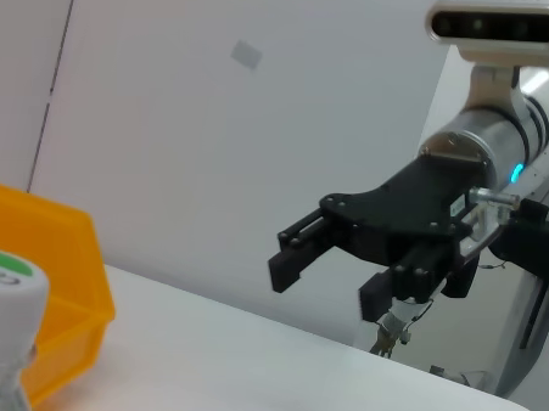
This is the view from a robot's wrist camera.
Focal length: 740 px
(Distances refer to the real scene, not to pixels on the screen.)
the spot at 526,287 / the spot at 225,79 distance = 149.1 centimetres
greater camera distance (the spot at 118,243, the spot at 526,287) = The spot at 526,287
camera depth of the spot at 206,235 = 82.8 centimetres
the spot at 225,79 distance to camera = 80.7 centimetres
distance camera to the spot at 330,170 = 80.1 centimetres
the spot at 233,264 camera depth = 82.7 centimetres
